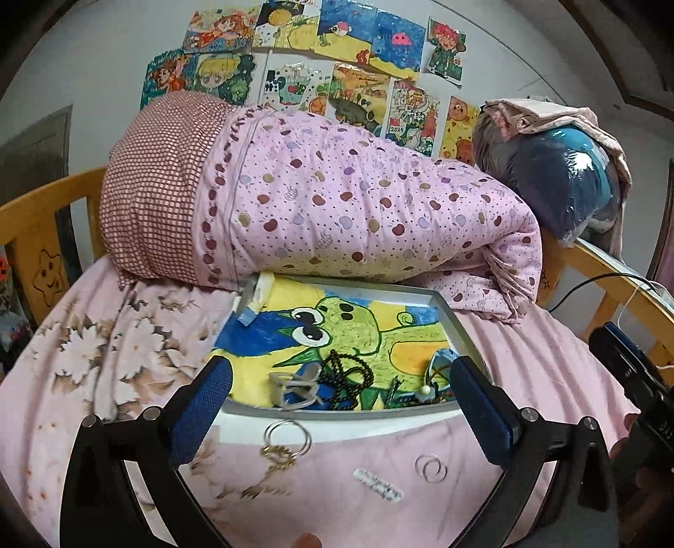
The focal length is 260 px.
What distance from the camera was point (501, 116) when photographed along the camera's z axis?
1.630 feet

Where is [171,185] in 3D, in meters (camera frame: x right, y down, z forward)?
(-0.261, -0.153, 0.322)

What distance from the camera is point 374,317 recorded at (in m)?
0.430

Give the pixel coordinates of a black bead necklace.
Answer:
(350, 375)

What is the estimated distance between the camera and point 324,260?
1.305 ft

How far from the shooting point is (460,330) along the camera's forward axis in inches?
15.53

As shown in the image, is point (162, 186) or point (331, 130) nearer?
point (162, 186)

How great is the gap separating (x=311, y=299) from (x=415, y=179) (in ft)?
0.917

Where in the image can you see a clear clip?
(377, 485)

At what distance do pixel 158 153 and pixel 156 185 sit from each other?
0.076 metres

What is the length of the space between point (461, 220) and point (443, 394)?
26.6 centimetres

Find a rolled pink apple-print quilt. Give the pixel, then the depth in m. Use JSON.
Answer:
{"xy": [337, 202], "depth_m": 0.370}

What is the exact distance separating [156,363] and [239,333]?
12.4 centimetres

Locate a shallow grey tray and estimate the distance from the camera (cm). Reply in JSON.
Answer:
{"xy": [337, 415], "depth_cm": 24.7}

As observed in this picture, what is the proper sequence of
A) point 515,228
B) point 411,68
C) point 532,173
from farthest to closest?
point 411,68, point 532,173, point 515,228

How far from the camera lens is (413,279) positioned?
504 mm

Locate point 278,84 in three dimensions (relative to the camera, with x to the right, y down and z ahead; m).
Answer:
(-0.236, -0.788, 0.778)

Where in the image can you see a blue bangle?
(440, 363)

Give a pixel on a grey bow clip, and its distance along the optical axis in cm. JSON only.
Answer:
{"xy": [295, 388], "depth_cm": 25.9}

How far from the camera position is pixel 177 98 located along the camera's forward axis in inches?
15.03

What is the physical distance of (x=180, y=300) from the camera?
38.0cm

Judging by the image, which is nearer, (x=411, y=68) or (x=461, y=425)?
(x=461, y=425)

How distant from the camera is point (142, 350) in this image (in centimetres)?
27.0
